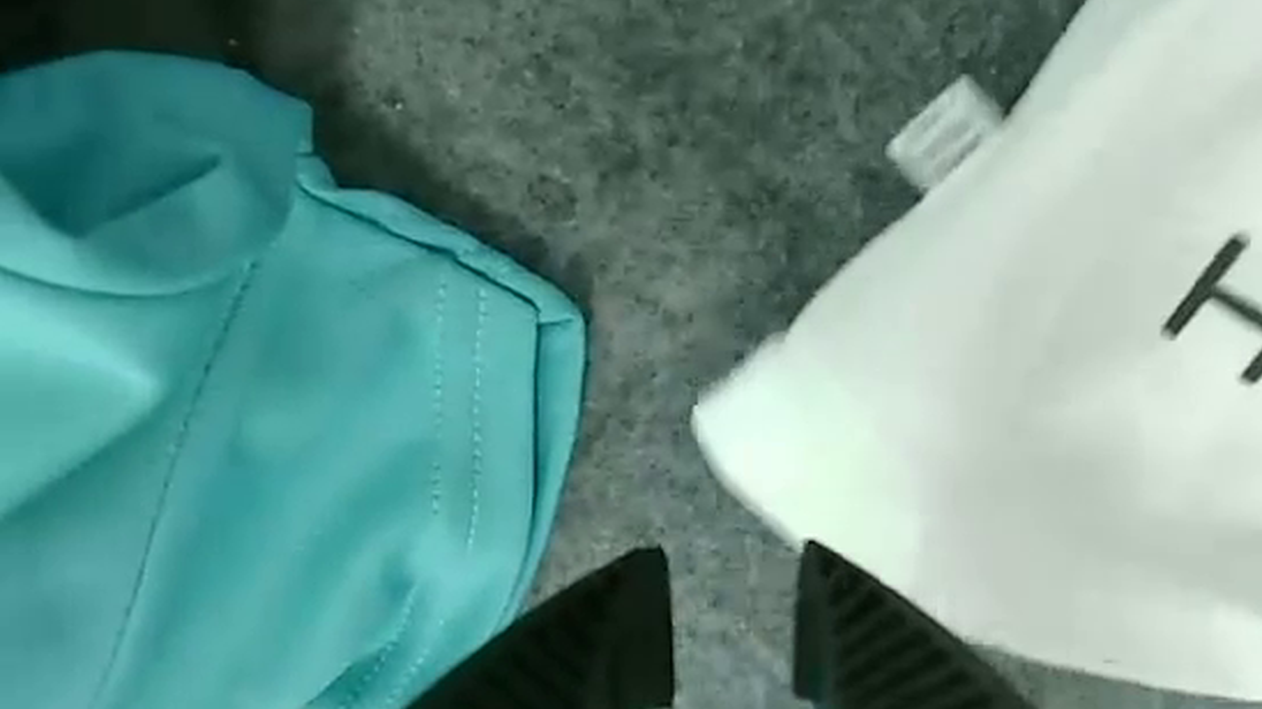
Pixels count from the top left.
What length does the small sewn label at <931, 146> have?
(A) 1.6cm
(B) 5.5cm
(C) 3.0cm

A

